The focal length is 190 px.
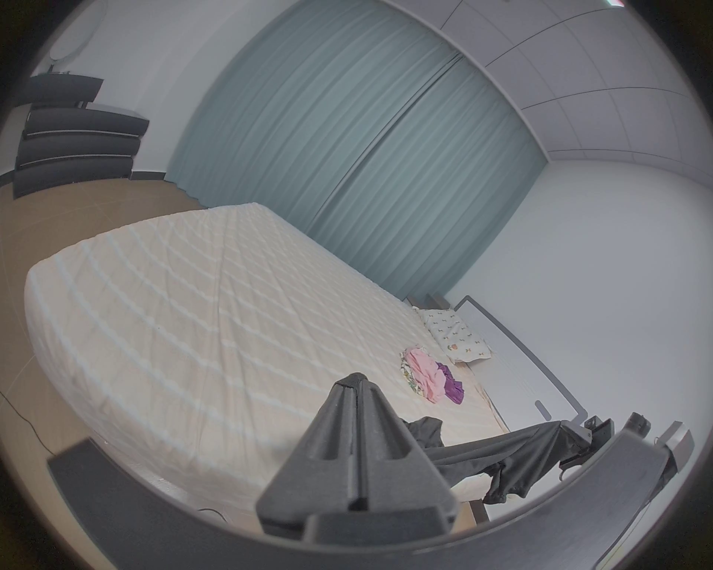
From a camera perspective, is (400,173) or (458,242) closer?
(400,173)

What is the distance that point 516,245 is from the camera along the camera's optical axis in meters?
1.55

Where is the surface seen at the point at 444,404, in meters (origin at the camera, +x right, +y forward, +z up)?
(0.394, 0.725, -0.530)

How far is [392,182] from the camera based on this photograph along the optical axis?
1.61 metres

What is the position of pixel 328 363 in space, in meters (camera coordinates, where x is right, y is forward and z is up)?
(-0.076, 0.520, -0.223)

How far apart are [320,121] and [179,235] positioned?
155.4 cm

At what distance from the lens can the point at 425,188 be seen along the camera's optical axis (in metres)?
1.64

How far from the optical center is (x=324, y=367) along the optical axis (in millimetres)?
498

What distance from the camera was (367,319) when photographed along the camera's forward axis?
943 millimetres

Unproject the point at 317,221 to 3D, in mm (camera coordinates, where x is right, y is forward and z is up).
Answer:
(-346, 1705, 584)

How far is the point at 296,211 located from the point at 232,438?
173.5 centimetres

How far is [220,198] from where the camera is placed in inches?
60.39

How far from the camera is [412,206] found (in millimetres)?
1704

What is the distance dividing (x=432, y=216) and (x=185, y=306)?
1.95 metres

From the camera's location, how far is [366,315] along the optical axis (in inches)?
38.12

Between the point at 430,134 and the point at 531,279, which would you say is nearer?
the point at 531,279

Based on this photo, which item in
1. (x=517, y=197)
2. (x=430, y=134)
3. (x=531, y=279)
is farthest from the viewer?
(x=517, y=197)

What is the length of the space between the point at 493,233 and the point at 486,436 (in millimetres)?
2009

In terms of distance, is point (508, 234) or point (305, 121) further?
point (508, 234)

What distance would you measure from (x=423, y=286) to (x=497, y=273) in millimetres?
790

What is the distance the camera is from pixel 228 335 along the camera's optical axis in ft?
1.22

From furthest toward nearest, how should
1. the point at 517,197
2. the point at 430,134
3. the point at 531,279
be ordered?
the point at 517,197 > the point at 430,134 > the point at 531,279

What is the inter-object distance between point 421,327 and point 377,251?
837 millimetres
